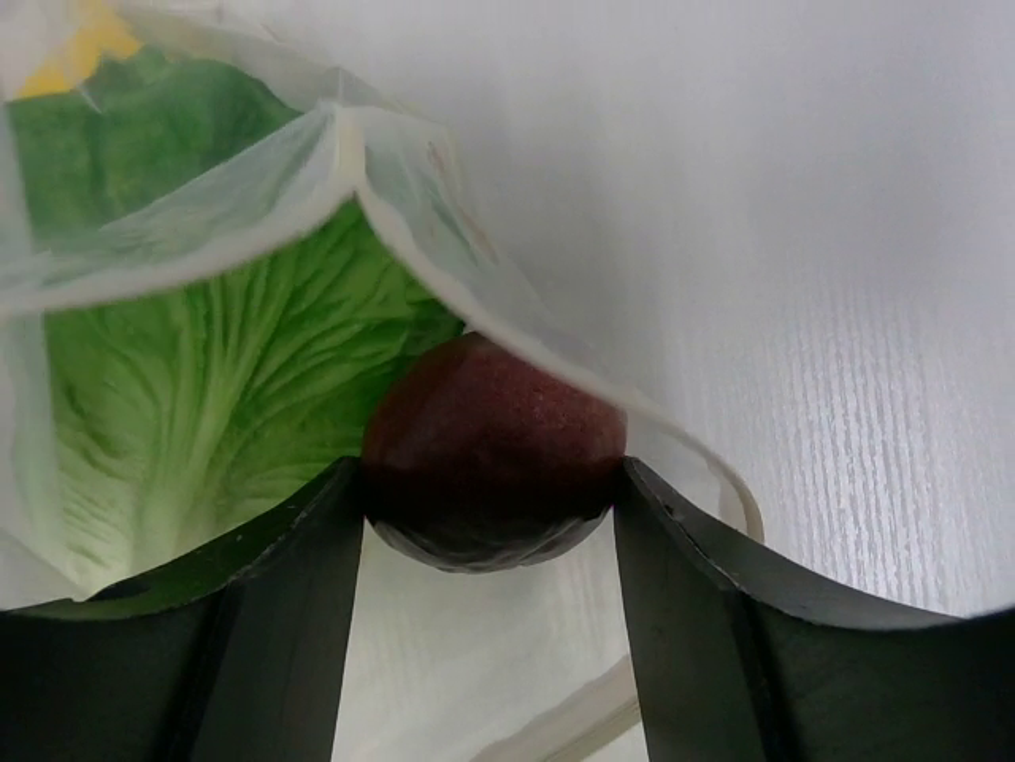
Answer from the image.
1. check: width of the dark red round fruit seen at (x=492, y=461) < 3 cm? True or false?
false
2. distance camera the dark red round fruit seen at (x=492, y=461)
Answer in a sentence.
As far as I can tell, the dark red round fruit seen at (x=492, y=461) is 13.2 cm from the camera.
